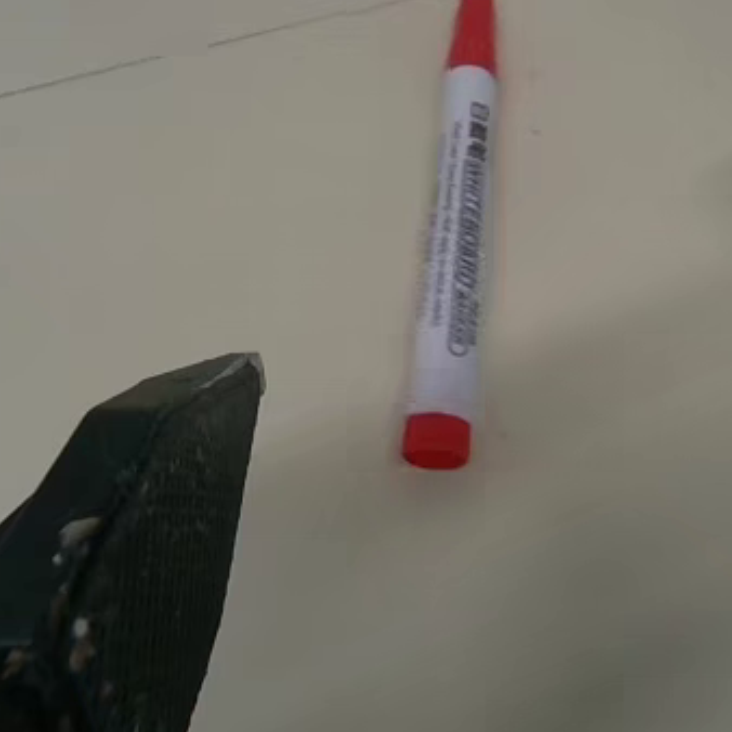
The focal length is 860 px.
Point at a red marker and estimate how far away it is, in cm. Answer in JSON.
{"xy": [453, 282], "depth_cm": 19.2}
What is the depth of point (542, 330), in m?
0.19
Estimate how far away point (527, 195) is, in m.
0.21
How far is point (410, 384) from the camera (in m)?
0.19
